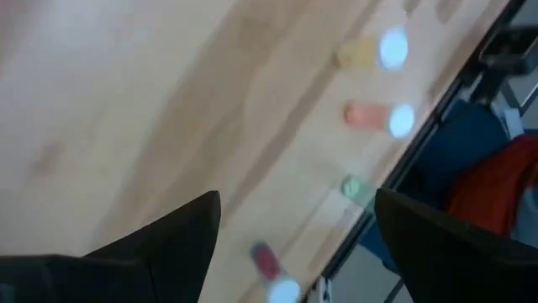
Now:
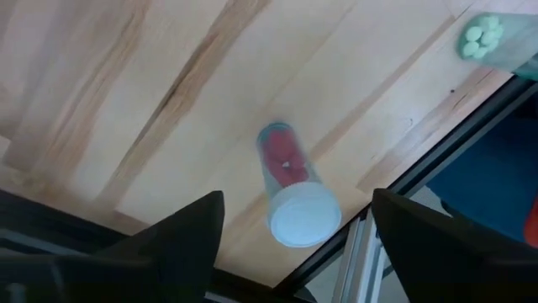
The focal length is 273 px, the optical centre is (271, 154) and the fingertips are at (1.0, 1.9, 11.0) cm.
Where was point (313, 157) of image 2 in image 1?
[280, 258]
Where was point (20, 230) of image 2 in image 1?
out of view
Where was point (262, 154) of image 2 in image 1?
[254, 262]
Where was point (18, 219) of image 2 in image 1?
out of view
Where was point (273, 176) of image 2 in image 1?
[262, 273]
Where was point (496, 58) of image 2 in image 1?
[357, 200]
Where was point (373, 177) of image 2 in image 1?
[316, 260]
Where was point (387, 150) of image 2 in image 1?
[323, 240]
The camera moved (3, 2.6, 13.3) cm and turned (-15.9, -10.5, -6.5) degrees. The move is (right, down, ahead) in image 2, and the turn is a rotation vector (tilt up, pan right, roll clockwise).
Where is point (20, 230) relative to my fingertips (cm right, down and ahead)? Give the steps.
Same point in image 1: out of view, so can't triangulate
Estimated depth ≈ 13.3 cm
Right of the camera ≈ -12.4 cm
Down from the camera ≈ 3.8 cm
Offset = (right, down, depth) − fingertips = (-12.4, 3.8, 13.3) − (1.0, 1.9, 11.0) = (-13.4, 1.9, 2.3) cm
Would closing now pinch that exact spot? no
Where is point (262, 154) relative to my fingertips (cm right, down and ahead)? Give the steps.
Same point in image 1: (254, 262)
Lens distortion: small
Without the rotation = (254, 262) rotated by (15.9, 10.5, 6.5) degrees = (297, 182)
Shift in x = 297 − 262 = 35 px
Pixels from centre = 297 − 271 = 26 px
Depth = (focal length × move right − pixels from centre × move ahead) ÷ shift = (273 × 3 − 26 × 13.3) ÷ 35 = (819 − 345.8) ÷ 35 = 473.2 ÷ 35 = 13.5 cm
Right of the camera = (x − centre x) × depth ÷ focal length = (262 − 271) × 13.5 ÷ 273 = -0.4 cm
Down from the camera = (y − centre y) × depth ÷ focal length = (154 − 154) × 13.5 ÷ 273 = 0.0 cm
Offset = (right, down, depth) − fingertips = (-0.4, 0.0, 13.5) − (1.0, 1.9, 11.0) = (-1.4, -1.9, 2.5) cm
Would closing now pinch that exact spot? no
